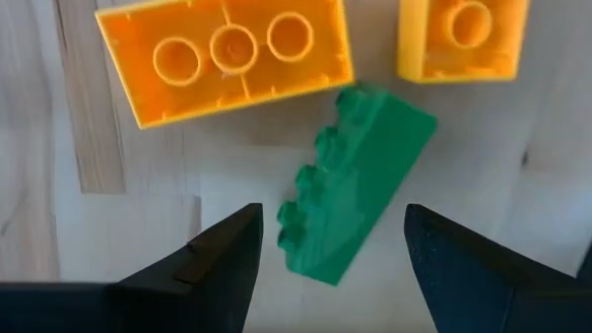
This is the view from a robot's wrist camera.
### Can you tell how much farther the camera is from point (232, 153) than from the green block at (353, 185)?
1.0 inches

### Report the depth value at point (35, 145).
4.7 inches

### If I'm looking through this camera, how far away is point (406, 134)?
3.8 inches

